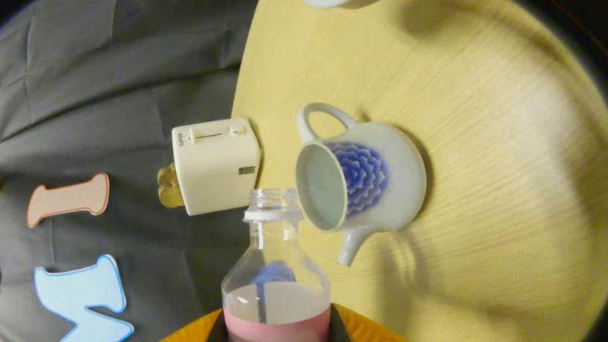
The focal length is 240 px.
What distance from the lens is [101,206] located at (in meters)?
0.447

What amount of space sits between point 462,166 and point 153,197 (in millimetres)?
633

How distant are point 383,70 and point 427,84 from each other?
4.1cm

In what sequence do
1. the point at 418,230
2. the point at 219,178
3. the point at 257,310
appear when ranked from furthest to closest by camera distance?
1. the point at 219,178
2. the point at 418,230
3. the point at 257,310

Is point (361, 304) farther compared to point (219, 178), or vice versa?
point (219, 178)

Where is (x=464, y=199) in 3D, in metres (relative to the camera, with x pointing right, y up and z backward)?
(0.099, -0.015, -0.121)

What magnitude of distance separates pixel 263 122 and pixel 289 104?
10.7 cm

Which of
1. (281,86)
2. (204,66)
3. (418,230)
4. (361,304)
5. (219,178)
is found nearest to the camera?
(418,230)

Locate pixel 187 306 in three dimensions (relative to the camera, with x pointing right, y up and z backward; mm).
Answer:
(-253, -335, -399)

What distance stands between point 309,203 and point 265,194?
0.166 feet

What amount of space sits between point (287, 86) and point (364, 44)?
0.154 meters

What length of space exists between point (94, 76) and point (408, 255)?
84.3cm

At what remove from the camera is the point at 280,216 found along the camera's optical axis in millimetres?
110

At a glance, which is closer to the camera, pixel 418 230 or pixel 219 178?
pixel 418 230

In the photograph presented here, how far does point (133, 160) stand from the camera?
1.714ft

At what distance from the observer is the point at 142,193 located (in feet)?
1.697

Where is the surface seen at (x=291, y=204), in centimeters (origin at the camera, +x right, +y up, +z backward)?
(-0.6, -1.8, -11.5)

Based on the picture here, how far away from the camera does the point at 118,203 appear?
0.477 meters

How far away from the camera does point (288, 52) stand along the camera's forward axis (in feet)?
0.932

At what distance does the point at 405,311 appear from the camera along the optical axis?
0.528ft

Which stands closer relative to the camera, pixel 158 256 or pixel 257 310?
pixel 257 310

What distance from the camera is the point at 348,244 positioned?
138mm

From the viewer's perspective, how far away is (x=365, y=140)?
137mm
